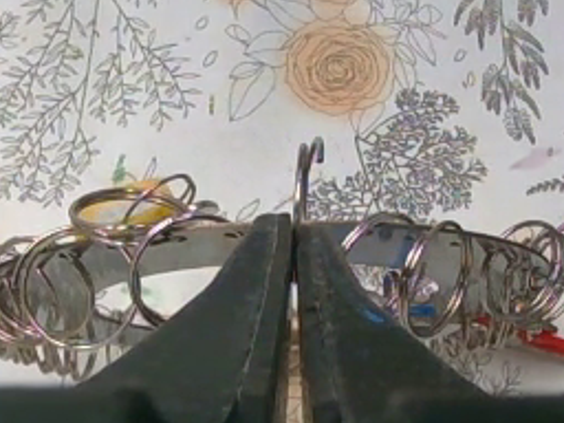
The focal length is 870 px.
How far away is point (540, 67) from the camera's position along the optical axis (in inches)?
12.55

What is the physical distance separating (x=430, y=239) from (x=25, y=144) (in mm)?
194

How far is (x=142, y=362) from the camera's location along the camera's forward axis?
88 mm

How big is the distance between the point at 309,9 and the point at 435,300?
0.610ft

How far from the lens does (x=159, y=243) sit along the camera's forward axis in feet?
0.502

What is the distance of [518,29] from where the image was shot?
324 millimetres

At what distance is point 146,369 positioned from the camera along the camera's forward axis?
0.280ft

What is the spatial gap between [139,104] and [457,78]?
11.7 centimetres

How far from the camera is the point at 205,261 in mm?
158

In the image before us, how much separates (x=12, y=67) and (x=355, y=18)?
5.12 inches

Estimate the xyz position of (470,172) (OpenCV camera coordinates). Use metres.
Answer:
(0.067, -0.014, 0.306)

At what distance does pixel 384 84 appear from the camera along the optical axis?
317 millimetres

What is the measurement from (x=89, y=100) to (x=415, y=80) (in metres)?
0.120

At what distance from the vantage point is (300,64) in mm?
320

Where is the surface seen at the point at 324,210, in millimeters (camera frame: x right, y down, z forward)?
(15, -1, 302)

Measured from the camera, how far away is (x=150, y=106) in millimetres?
315

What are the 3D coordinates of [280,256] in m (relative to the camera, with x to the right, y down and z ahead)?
(0.000, 0.006, 0.126)
